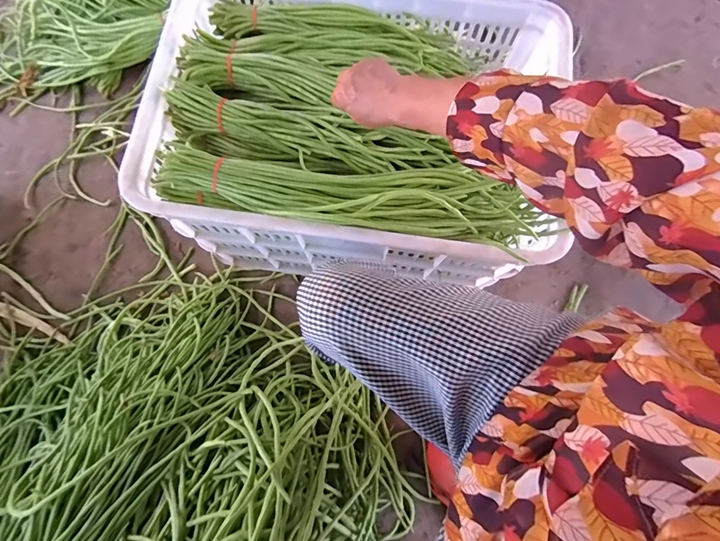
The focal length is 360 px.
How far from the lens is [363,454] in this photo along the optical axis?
0.698m

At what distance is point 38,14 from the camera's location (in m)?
0.817

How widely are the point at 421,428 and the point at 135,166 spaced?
49.8cm

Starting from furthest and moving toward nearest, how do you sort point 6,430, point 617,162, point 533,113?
point 6,430 > point 533,113 > point 617,162

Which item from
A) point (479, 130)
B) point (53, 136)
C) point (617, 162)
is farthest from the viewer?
point (53, 136)

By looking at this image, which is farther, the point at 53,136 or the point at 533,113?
the point at 53,136

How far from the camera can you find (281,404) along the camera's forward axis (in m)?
0.658

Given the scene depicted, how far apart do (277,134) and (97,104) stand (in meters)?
0.612

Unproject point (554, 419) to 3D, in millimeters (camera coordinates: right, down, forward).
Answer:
(154, 117, 285)

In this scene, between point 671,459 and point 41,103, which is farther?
point 41,103

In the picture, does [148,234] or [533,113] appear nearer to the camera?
[533,113]

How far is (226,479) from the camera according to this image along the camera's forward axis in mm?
562

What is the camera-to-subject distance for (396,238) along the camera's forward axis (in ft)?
1.564

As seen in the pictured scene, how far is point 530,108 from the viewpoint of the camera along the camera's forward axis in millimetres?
281

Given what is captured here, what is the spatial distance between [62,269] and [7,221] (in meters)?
0.170

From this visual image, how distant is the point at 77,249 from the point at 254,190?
1.846ft

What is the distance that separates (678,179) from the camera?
19.1cm

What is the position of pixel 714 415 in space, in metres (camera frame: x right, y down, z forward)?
(0.156, 0.064, 0.159)

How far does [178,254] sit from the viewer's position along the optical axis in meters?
0.795

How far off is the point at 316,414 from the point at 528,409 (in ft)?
1.418

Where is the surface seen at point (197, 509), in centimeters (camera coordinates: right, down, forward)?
(-24.0, 35.3, 53.7)

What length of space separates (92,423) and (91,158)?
22.70 inches

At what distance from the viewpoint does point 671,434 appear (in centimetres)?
18.5
